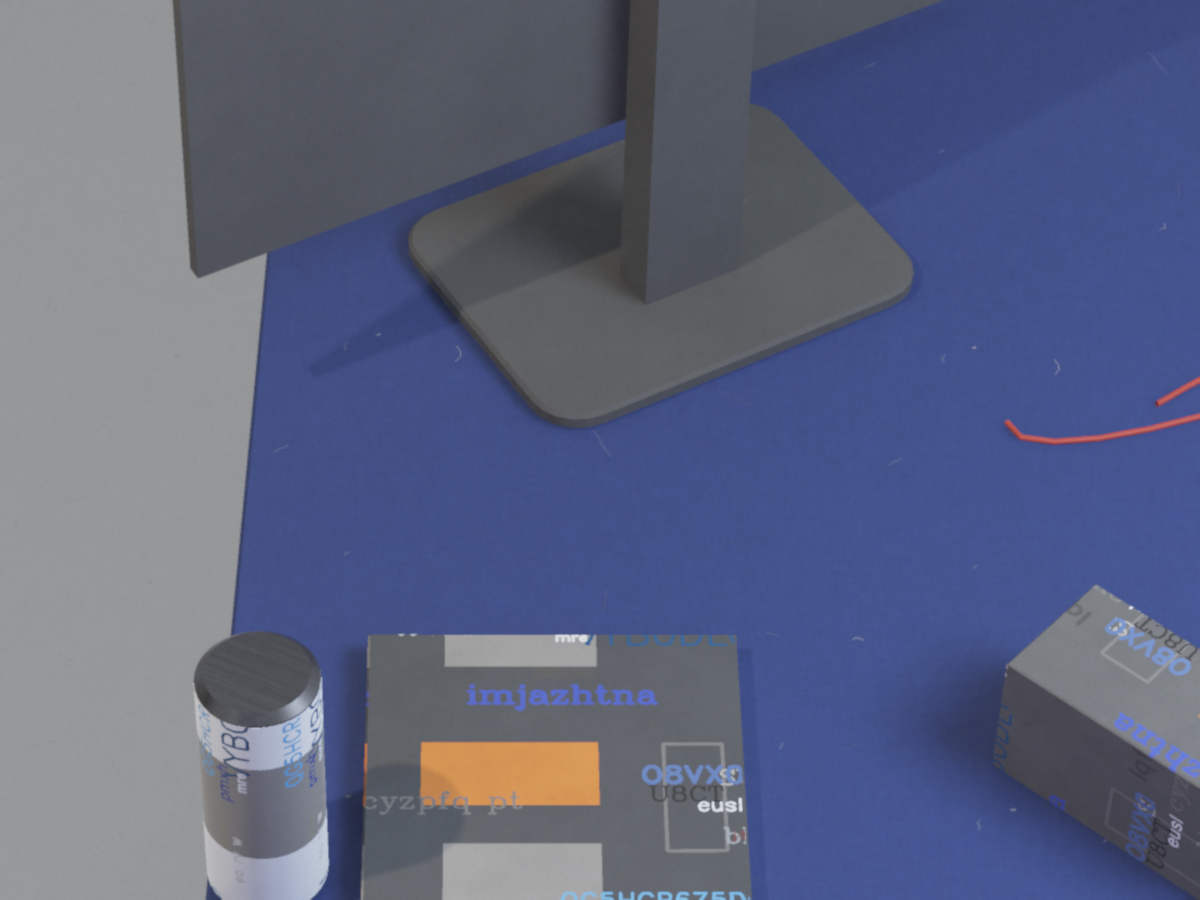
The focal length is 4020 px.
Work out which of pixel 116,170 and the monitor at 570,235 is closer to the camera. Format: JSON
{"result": "monitor at 570,235"}
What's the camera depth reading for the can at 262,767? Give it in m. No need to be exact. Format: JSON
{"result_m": 1.7}
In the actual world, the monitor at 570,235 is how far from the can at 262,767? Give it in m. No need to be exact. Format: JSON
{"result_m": 0.5}
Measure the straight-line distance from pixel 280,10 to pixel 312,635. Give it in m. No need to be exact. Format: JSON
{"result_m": 0.3}
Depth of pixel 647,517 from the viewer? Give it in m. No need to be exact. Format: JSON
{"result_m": 1.9}
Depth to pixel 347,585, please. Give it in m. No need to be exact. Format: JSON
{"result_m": 1.9}
